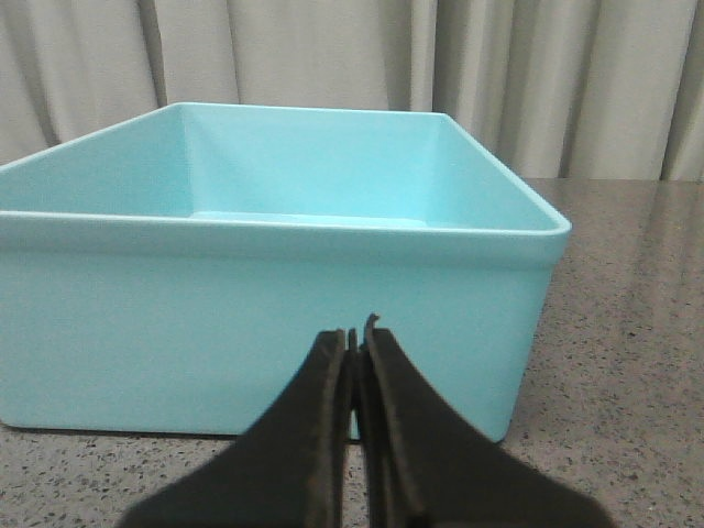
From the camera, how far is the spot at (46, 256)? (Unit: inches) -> 7.4
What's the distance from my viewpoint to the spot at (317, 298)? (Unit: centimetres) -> 19.6
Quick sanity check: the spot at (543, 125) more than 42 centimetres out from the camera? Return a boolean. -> True
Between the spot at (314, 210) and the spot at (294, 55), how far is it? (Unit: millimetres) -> 231
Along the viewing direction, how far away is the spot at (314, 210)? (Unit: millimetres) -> 497
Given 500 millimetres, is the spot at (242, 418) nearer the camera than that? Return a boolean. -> True
